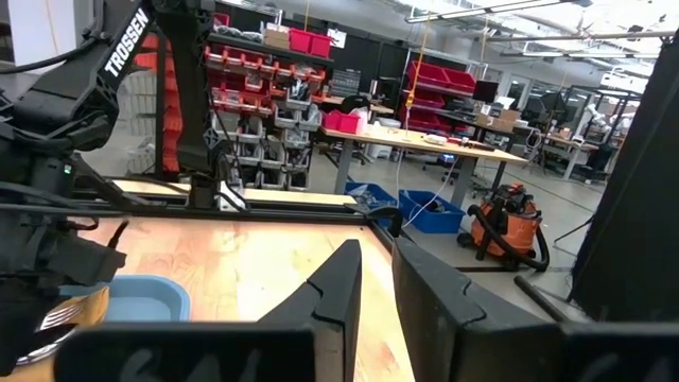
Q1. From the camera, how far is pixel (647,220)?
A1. 183.3 centimetres.

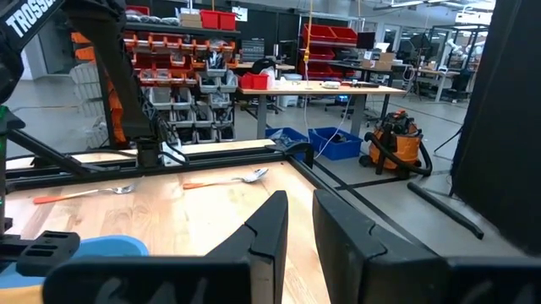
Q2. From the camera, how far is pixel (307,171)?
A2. 68.1 centimetres.

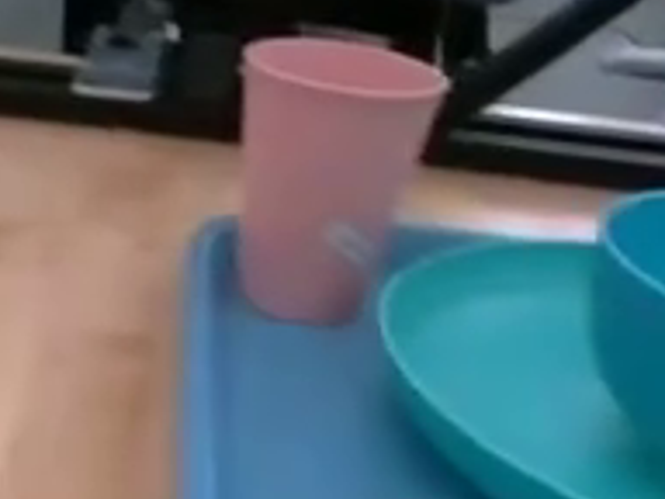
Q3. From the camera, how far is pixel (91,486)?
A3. 37.4 centimetres.

